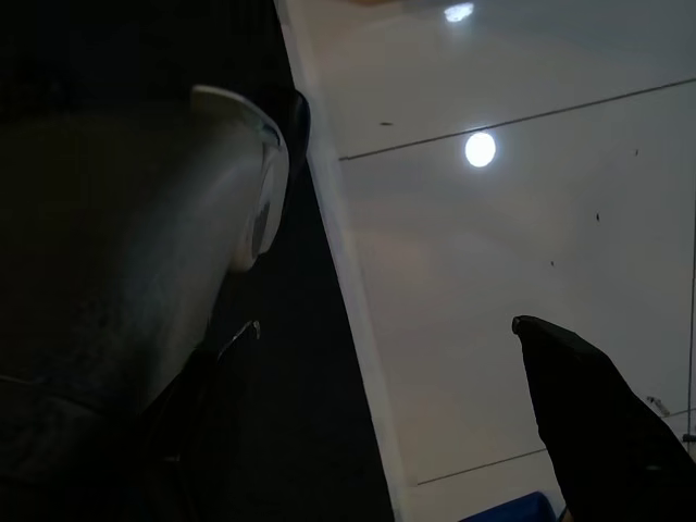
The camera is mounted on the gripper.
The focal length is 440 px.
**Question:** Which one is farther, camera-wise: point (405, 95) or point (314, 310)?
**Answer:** My answer is point (314, 310).

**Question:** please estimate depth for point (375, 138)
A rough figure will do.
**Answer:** 60 cm or so.

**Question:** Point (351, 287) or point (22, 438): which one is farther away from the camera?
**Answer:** That's point (351, 287).

